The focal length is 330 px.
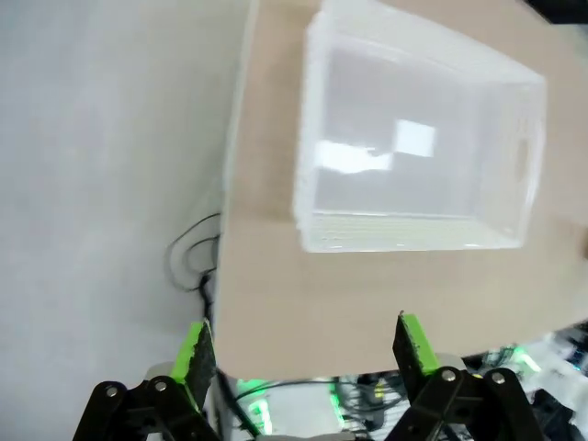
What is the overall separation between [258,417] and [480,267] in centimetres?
45.9

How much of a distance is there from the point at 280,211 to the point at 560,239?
0.53 metres

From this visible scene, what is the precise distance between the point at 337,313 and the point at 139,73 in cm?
104.0

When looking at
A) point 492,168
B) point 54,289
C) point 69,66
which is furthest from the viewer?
point 54,289

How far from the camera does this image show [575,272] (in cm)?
53.0

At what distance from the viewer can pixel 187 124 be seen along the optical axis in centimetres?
107.6

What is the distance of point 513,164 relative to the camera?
13.68 inches

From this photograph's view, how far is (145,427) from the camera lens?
3.58 inches

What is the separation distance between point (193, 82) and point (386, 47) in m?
0.91

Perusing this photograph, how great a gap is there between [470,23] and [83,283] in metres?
1.43

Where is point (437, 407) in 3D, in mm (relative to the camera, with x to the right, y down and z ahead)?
(39, 49, 75)

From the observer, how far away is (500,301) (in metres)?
0.47

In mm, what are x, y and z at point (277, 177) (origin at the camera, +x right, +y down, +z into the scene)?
(-15, -46, 319)

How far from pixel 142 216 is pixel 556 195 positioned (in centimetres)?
121.1

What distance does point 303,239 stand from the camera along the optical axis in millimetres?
266

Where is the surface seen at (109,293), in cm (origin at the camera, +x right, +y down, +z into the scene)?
(-74.2, 27.5, 118.7)

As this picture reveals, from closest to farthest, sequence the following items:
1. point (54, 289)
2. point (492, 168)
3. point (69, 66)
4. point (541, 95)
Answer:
1. point (541, 95)
2. point (492, 168)
3. point (69, 66)
4. point (54, 289)

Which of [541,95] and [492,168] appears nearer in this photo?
[541,95]

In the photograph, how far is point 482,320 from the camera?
467 mm

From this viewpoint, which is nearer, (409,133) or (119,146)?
(409,133)

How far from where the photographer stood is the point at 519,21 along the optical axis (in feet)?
1.08

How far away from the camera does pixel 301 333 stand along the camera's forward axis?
1.254 feet

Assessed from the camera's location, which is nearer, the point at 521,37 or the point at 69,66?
the point at 521,37
